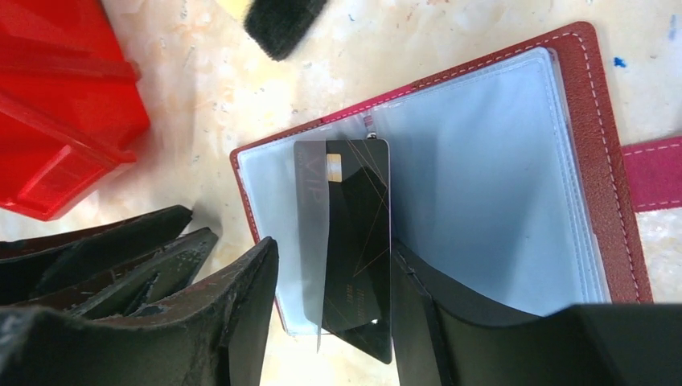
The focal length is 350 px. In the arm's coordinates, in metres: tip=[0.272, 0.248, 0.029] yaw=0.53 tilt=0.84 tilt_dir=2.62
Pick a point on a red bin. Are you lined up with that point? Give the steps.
Red bin: at (74, 118)
Where the gripper would land, going straight down: (332, 243)
Offset right in the image: about -0.134 m
Offset up in the image: about 0.054 m
Image right, in the arm's axes = (cos(yaw), sin(yaw)) = (cos(0.53), sin(0.53)) = (0.863, 0.506)
Image up, in the arm's axes = (-sin(yaw), cos(yaw)) = (-0.506, 0.863)
Move = offset right * image right + offset up * image up = -0.134 * (0.863, 0.506) + 0.054 * (-0.506, 0.863) = (-0.143, -0.021) m
Goal = tip + move = (0.272, 0.248) + (-0.143, -0.021) = (0.129, 0.227) m
Length of the move = sqrt((-0.143)^2 + (-0.021)^2) = 0.145 m
Lined up (within 0.02 m)? 0.145 >= 0.02, so no
